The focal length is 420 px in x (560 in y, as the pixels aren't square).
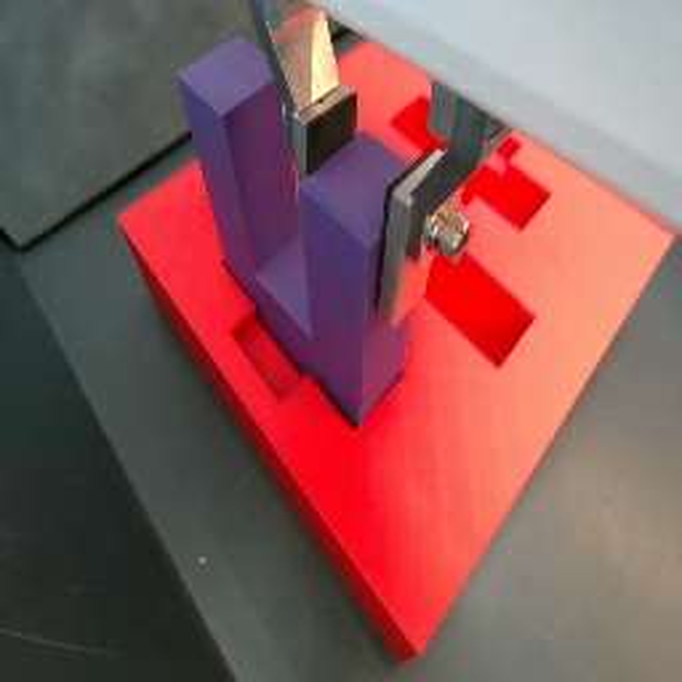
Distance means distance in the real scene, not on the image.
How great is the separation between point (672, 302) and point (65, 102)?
17.55 inches

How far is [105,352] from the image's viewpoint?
266 millimetres

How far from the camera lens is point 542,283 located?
0.728 feet

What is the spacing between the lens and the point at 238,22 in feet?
1.196

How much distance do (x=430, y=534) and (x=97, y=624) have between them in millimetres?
127

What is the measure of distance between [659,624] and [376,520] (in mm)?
152

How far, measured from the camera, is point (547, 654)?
0.644 feet

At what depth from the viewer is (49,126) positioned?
0.990 ft

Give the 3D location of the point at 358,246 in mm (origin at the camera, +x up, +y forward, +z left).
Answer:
(22, 123, -7)

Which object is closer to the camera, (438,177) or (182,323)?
(438,177)

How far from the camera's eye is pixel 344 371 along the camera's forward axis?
0.175m

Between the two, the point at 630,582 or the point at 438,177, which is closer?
the point at 438,177

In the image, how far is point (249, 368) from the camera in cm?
20.0

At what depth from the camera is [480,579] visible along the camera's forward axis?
0.210 m

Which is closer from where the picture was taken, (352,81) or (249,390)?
(249,390)

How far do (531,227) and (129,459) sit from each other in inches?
9.88

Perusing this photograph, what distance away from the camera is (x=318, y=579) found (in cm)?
21.0

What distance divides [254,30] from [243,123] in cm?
26.3

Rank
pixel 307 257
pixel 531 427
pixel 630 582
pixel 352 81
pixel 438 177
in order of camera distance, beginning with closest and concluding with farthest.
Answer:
pixel 438 177
pixel 307 257
pixel 531 427
pixel 630 582
pixel 352 81

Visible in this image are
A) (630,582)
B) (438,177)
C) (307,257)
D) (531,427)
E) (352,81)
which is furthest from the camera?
(352,81)

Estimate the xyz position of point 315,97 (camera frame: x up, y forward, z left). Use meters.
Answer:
(0.058, 0.131, 0.005)

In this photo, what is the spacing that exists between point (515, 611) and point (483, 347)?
11.0 centimetres

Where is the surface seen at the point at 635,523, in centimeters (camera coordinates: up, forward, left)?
(-7.2, 22.1, -16.2)
